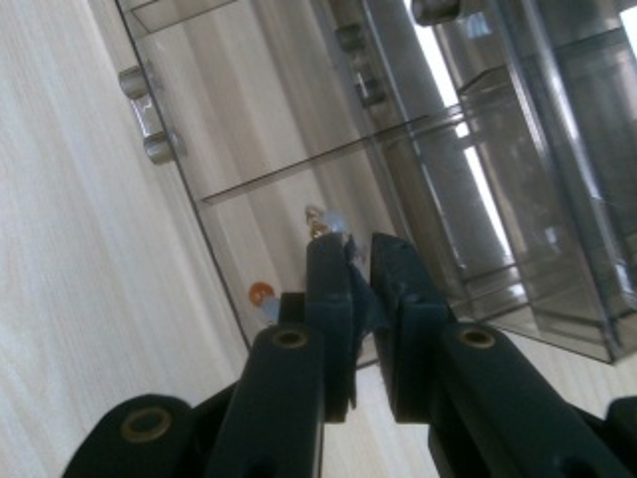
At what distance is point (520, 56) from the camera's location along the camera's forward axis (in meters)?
0.110

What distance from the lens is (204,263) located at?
0.196 metres

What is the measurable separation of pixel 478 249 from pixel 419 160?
5.3 centimetres

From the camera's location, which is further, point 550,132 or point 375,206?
point 375,206

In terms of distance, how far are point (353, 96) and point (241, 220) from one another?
0.258 ft

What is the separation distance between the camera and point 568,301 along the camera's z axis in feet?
0.395

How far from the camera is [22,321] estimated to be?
18.5 cm

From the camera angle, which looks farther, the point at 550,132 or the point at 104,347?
the point at 104,347

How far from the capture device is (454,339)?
2.84 inches

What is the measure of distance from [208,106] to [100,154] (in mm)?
52

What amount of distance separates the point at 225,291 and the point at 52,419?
9.3 centimetres

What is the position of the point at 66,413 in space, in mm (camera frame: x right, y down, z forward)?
(-110, 76, 187)

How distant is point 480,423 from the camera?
57mm

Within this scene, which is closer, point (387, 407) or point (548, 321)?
point (548, 321)

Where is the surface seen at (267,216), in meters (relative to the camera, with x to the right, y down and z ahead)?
(-0.023, -0.011, 0.200)

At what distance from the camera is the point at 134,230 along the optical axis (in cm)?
19.1

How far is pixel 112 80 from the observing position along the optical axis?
7.52 inches

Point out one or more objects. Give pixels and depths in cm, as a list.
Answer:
- lid (233, 150): 19.8 cm
